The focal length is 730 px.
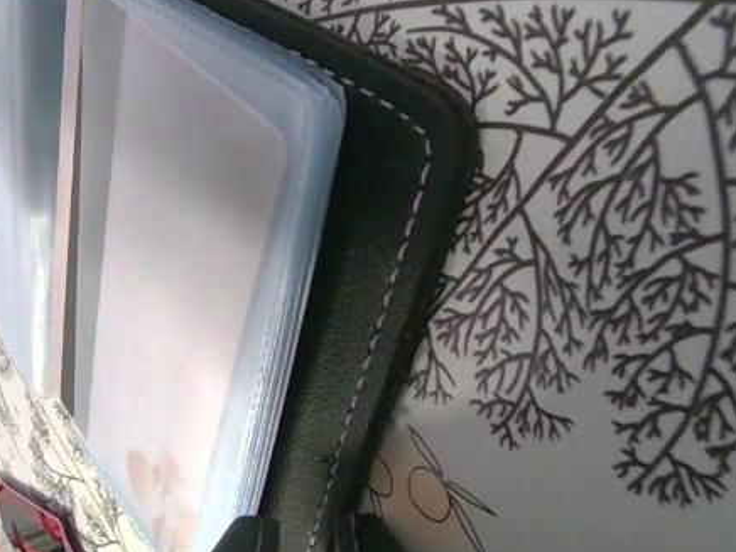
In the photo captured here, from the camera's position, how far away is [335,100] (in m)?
0.077

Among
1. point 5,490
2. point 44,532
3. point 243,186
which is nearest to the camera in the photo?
point 243,186

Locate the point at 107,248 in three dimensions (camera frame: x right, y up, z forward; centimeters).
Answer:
(-4.2, 0.4, 11.4)

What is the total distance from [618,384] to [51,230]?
111mm

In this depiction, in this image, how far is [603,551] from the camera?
0.069 metres

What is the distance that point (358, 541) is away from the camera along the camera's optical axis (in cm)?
8.2

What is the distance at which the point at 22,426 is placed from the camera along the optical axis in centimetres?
21.8

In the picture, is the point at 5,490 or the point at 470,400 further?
the point at 5,490

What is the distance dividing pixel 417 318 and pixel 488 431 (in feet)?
0.046

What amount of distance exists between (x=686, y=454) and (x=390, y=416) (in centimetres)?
3.5

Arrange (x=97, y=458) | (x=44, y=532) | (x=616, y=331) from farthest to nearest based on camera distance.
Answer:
(x=44, y=532) > (x=97, y=458) > (x=616, y=331)

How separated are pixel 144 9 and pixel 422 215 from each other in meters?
0.050

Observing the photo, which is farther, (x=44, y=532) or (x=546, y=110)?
(x=44, y=532)

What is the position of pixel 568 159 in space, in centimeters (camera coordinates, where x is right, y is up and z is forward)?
(1.7, 1.0, 6.3)

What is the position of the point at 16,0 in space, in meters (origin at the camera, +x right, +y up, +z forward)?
(-0.059, 0.046, 0.117)

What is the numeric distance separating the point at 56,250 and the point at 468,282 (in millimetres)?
88

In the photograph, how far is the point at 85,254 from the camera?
0.121 m

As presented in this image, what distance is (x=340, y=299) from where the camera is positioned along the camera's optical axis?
8.4cm

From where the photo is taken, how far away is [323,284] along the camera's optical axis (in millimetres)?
86

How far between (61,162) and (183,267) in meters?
0.039

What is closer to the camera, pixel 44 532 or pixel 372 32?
pixel 372 32

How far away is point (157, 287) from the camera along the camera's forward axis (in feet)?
0.345

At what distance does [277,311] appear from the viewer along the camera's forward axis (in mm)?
86
